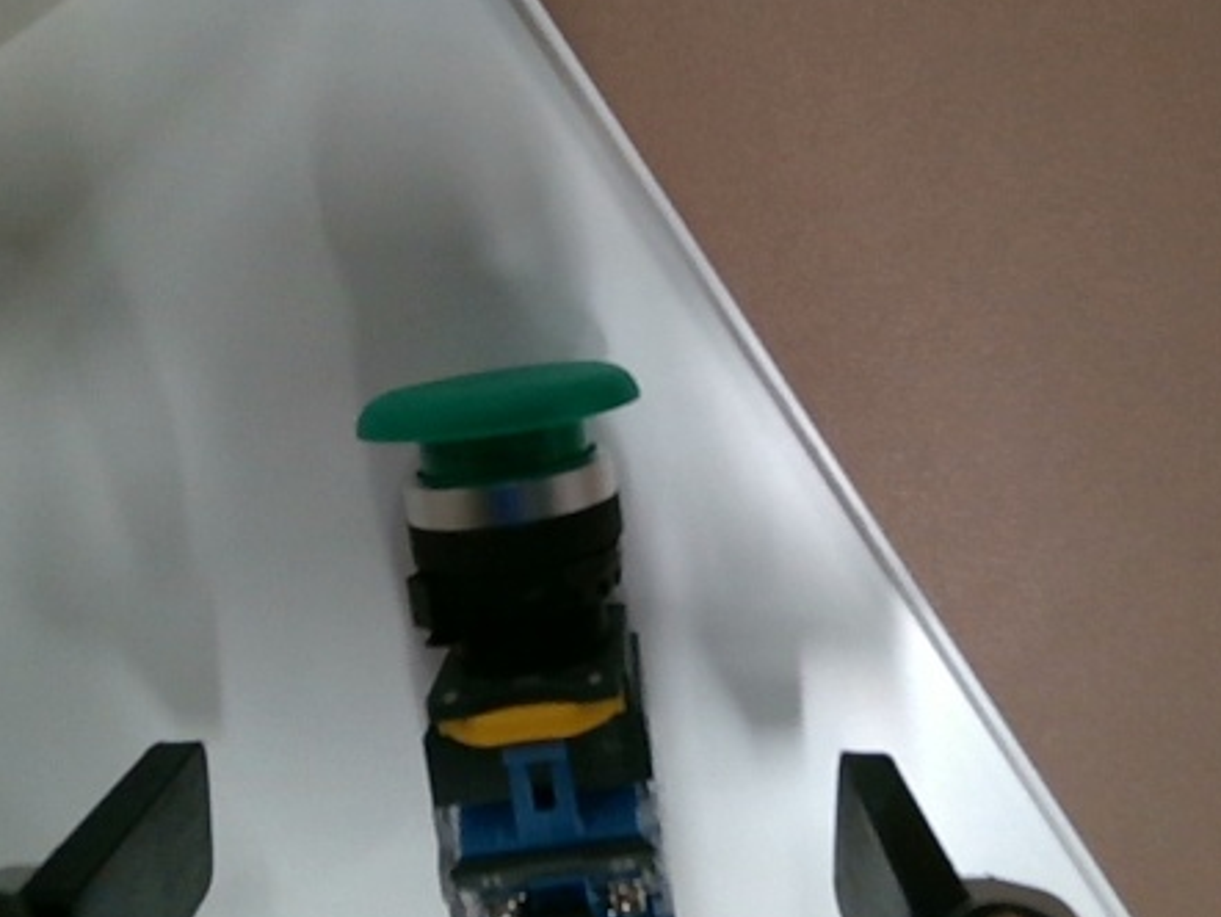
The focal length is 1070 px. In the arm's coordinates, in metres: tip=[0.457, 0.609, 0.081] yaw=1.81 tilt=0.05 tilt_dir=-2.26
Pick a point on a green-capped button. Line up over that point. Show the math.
Green-capped button: at (482, 426)
Spot straight below the gripper: (533, 777)
Offset right in the image ~ -0.004 m
Offset up in the image ~ 0.056 m
Image right, in the arm's axes = (cos(yaw), sin(yaw)) = (cos(1.81), sin(1.81)) = (-0.237, 0.972)
Image up, in the arm's axes = (-sin(yaw), cos(yaw)) = (-0.972, -0.237)
Move = offset right * image right + offset up * image up = -0.004 * (-0.237, 0.972) + 0.056 * (-0.972, -0.237) = (-0.053, -0.017) m
New position = tip + move = (0.457, 0.609) + (-0.053, -0.017) = (0.404, 0.592) m
Distance to move = sqrt((-0.053)**2 + (-0.017)**2) = 0.056 m
Lined up before moving (within 0.02 m)? 0.056 >= 0.02, so no
